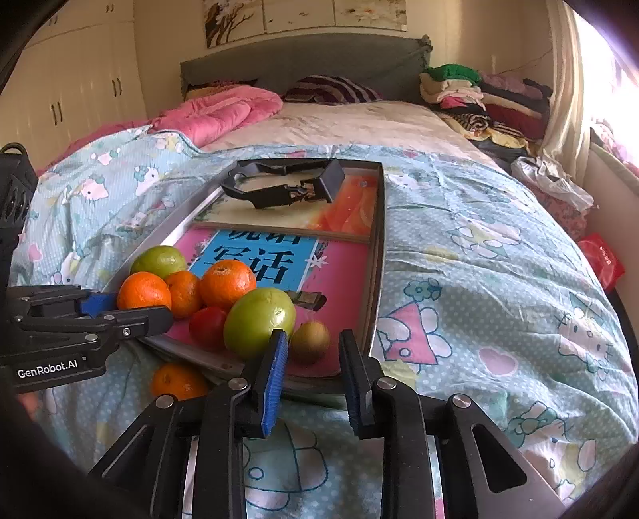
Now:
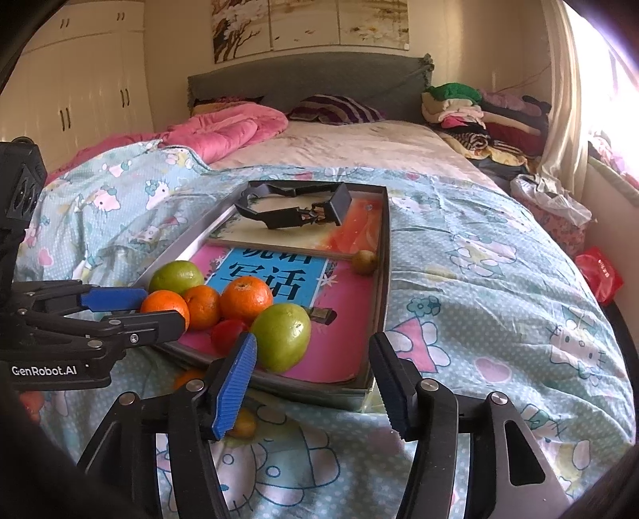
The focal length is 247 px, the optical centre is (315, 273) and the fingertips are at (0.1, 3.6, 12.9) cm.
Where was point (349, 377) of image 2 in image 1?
[337, 371]
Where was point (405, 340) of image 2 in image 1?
[402, 328]
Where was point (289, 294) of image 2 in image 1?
[275, 277]
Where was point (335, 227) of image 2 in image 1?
[327, 204]
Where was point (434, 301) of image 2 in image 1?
[434, 284]
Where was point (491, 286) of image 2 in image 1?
[496, 269]
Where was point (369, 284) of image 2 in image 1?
[362, 265]
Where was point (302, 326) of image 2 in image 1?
[283, 313]
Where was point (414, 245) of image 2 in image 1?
[412, 223]
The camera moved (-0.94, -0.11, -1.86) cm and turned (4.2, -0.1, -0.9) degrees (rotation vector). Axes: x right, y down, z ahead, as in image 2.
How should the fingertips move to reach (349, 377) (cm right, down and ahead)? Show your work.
Match in image 1: (337, 371)
Lens distortion: too large to triangulate
Depth by eye ≈ 15.5 cm
Right of the camera ≈ 2.3 cm
Down from the camera ≈ 7.0 cm
From the fingertips = (right, down, depth) − fingertips = (2.3, 7.0, 15.5) − (0.1, 3.6, 12.9) = (2.2, 3.4, 2.6) cm
Between the fingers? no
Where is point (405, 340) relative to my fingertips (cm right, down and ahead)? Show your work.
Match in image 1: (402, 328)
Lens distortion: small
Without the rotation = (402, 328) rotated by (-4.2, 0.1, 0.9) degrees = (403, 349)
Disparity in y = 349 − 340 = 9 px, too small to triangulate
Depth by eye ≈ 17.8 cm
Right of the camera ≈ 7.0 cm
Down from the camera ≈ 5.2 cm
From the fingertips = (right, down, depth) − fingertips = (7.0, 5.2, 17.8) − (0.1, 3.6, 12.9) = (6.9, 1.6, 4.9) cm
Between the fingers? no
